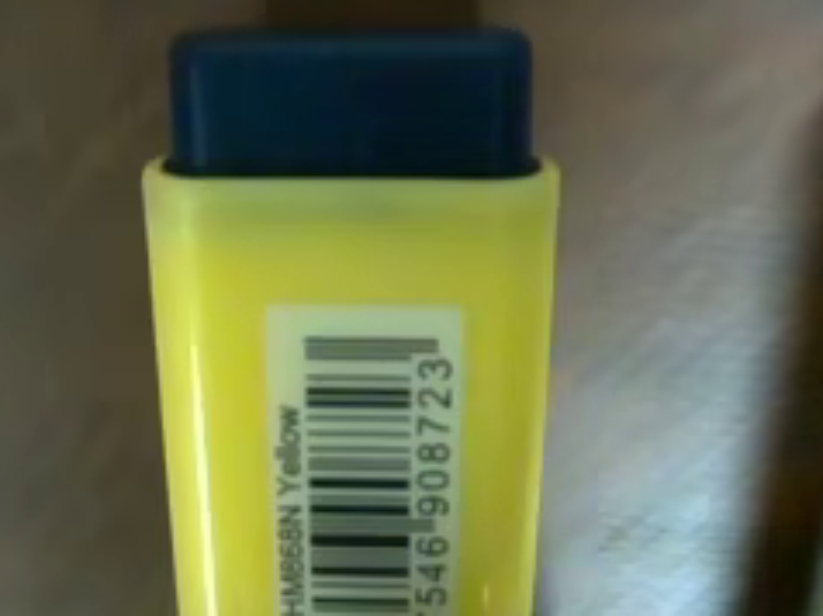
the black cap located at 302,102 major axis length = 19 mm
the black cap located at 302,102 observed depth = 60 mm
